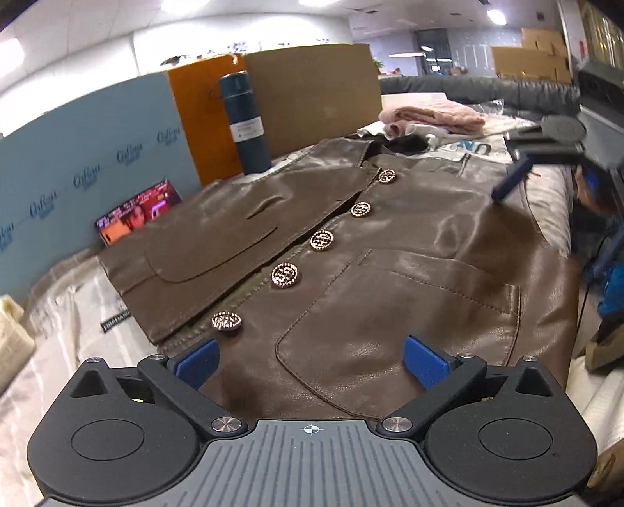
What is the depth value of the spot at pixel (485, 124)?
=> 50 cm
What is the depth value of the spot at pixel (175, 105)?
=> 44 cm
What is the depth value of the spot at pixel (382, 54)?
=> 446 cm
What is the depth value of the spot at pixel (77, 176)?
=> 32 cm
